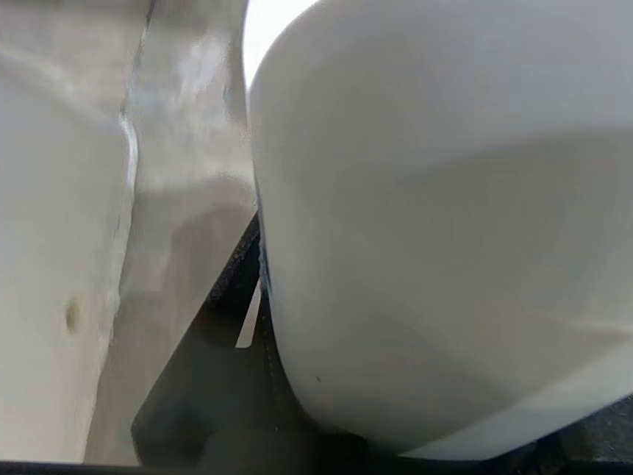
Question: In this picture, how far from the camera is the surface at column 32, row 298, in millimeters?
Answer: 219 millimeters

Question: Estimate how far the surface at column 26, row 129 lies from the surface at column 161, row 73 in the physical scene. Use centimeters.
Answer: 14.3 centimeters

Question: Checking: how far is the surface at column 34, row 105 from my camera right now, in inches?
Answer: 8.6 inches

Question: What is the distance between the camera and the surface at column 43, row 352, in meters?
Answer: 0.227 meters

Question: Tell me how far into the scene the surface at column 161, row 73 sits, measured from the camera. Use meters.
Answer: 0.337 meters

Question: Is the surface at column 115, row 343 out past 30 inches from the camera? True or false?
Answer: False

